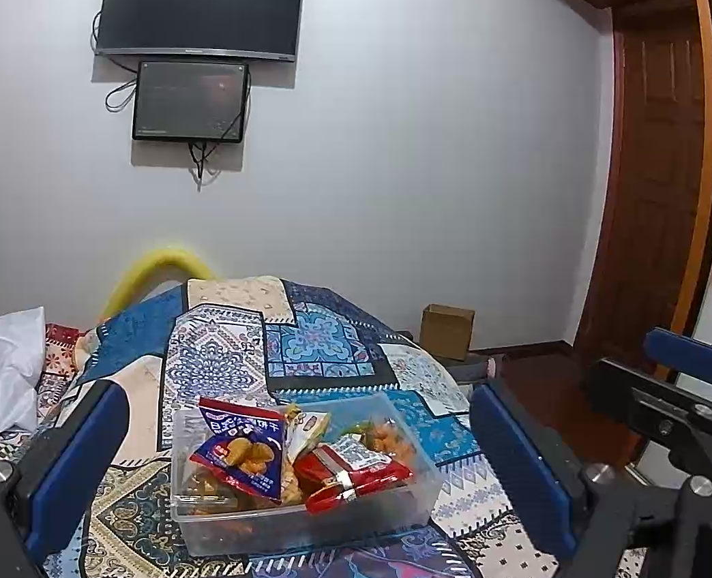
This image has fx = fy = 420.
measured distance the surface at (354, 204) to the surface at (190, 200): 0.63 m
measured distance the surface at (375, 259) to the surface at (531, 232): 0.85 m
measured distance the surface at (76, 242) to the surface at (616, 67): 2.73 m
the surface at (190, 200) z-depth: 1.41 m
the surface at (52, 263) z-depth: 1.30 m
the surface at (616, 67) depth (from camera): 1.72 m
camera-nearest of the surface at (531, 232) and the surface at (76, 242): the surface at (76, 242)
